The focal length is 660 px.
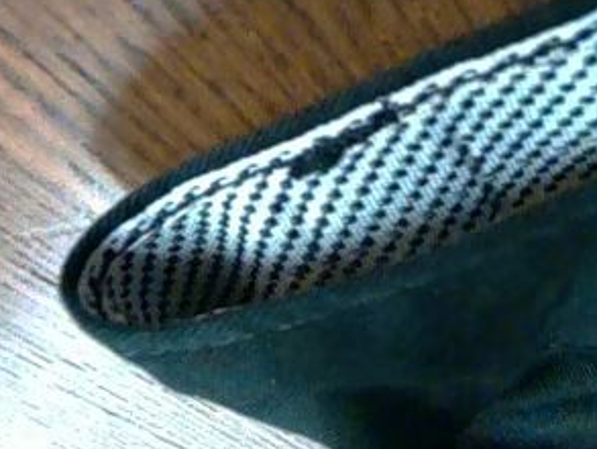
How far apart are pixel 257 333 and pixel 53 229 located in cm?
2.2

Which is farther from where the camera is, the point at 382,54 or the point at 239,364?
the point at 239,364

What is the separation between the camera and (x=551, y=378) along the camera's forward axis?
0.082 meters

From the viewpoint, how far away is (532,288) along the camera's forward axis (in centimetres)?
6.8

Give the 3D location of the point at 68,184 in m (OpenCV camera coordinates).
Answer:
(-0.021, -0.004, 0.065)

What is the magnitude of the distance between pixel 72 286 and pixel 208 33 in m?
0.032

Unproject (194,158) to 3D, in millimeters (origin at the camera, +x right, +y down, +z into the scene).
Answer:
(-9, -6, 62)

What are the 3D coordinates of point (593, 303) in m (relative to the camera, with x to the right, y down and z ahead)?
(0.033, 0.009, 0.071)

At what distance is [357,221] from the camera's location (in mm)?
64

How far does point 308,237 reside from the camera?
0.066m

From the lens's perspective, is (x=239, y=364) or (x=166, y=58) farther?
(x=239, y=364)

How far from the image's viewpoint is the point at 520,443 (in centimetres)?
9.3

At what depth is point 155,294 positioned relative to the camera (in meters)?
0.072

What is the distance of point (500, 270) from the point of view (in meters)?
0.066

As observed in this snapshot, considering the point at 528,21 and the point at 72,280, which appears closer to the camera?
the point at 528,21

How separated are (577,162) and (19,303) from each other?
0.200 feet

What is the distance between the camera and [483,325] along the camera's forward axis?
0.237ft

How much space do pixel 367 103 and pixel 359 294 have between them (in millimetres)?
22

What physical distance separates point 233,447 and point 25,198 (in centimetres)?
5.3

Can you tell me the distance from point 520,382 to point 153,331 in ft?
0.149

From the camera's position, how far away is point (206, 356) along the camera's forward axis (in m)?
0.073
